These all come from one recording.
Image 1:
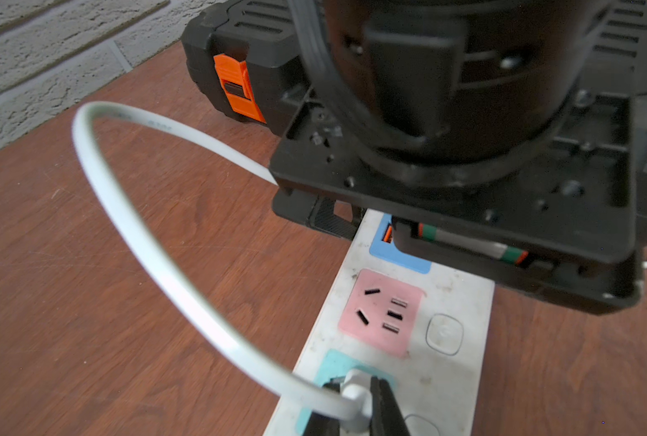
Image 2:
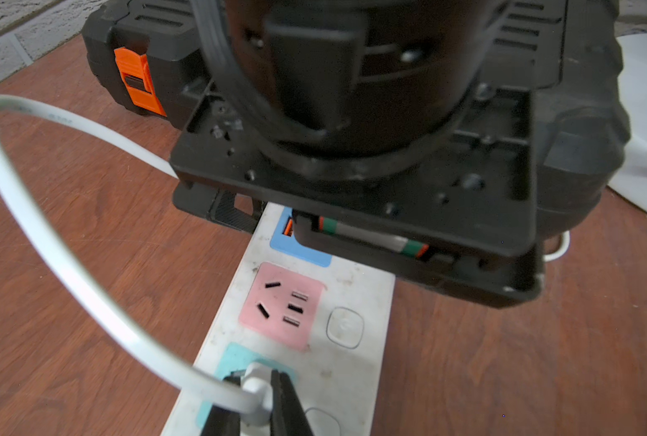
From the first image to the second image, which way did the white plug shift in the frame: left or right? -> left
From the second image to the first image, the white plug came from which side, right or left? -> left
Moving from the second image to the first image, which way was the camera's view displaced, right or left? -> left
